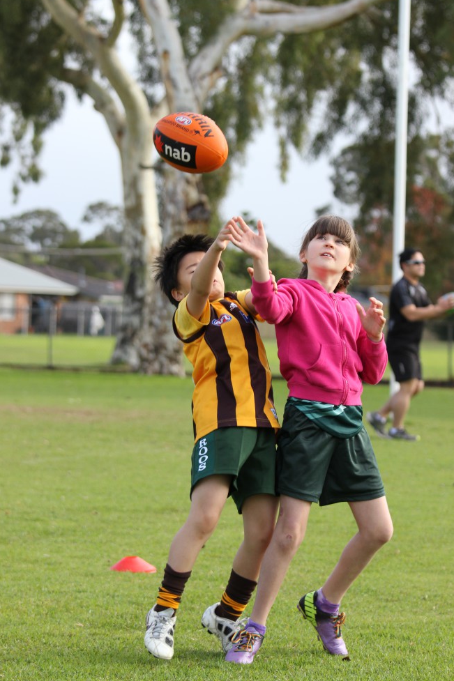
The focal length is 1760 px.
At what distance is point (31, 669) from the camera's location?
21.9ft

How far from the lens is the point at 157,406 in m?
27.9

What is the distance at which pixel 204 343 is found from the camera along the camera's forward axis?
7.45 m

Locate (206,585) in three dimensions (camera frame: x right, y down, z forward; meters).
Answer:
(-0.11, 1.27, 9.14)

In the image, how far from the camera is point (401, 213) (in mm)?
27513

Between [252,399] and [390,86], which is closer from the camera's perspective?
[252,399]

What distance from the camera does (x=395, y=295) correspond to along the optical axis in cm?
2009

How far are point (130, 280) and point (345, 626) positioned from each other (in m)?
37.6

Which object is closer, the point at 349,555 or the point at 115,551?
the point at 349,555

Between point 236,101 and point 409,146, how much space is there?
5528 mm

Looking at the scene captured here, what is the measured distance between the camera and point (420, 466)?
17.2 metres

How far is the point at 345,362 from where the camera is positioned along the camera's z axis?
7372mm

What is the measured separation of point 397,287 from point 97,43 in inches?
924

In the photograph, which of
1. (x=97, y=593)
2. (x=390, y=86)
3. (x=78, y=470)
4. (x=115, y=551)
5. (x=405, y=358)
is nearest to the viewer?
(x=97, y=593)

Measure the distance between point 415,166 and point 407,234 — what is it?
1990mm

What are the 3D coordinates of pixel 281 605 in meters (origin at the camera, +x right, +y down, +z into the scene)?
(0.27, 1.30, 8.64)

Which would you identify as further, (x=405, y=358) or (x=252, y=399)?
(x=405, y=358)

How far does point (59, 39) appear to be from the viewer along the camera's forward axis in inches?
1822

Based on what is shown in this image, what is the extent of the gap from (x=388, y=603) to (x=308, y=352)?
1965mm

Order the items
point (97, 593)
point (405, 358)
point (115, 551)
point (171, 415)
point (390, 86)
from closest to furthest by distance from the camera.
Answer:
point (97, 593)
point (115, 551)
point (405, 358)
point (171, 415)
point (390, 86)

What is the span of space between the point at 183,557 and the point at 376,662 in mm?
877

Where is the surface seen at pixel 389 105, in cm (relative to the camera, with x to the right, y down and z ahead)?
(417, -603, 4505)

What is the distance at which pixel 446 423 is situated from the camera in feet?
81.9
